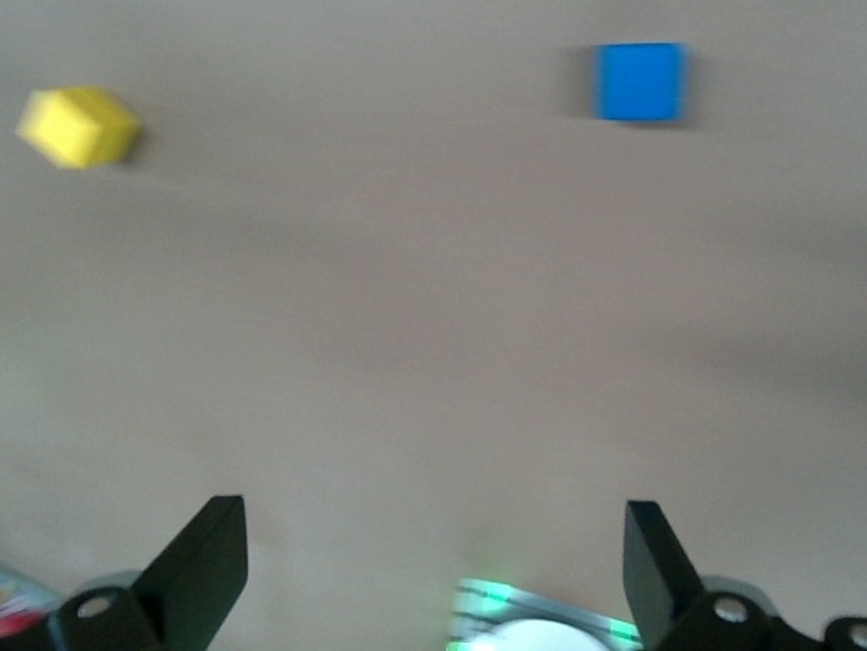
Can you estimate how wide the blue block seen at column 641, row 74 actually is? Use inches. 2 inches
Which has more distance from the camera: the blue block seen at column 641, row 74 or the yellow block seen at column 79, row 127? The yellow block
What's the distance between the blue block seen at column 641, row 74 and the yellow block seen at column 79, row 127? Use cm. 46 centimetres
